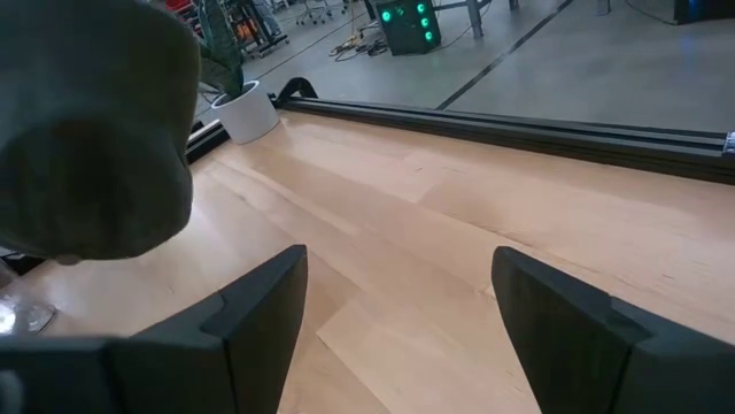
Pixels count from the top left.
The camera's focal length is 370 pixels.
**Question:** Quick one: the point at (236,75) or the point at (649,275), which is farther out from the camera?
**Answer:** point at (236,75)

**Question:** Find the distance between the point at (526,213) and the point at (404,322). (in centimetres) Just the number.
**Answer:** 11.9

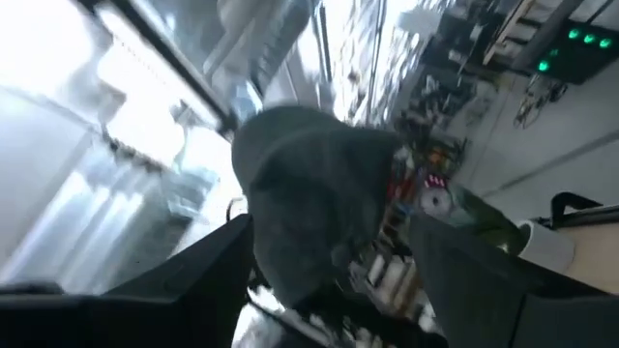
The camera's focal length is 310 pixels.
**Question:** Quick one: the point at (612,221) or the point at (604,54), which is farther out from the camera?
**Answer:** point at (604,54)

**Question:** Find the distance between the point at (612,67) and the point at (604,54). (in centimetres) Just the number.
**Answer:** 12.7

